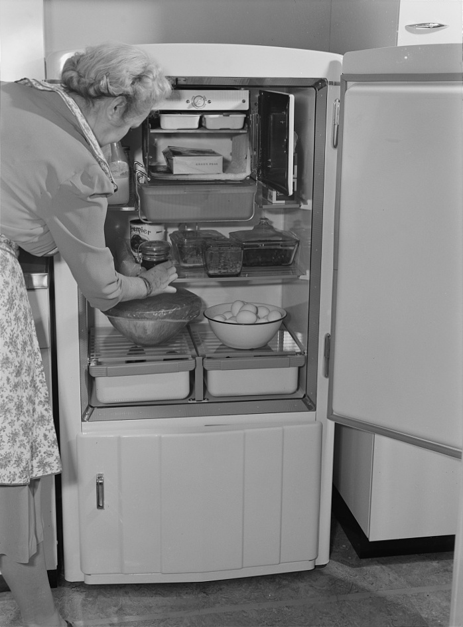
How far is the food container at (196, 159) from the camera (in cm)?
186.7
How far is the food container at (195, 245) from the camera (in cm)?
193.7
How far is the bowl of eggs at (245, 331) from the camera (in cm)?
197.2
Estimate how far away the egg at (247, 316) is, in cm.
195.1
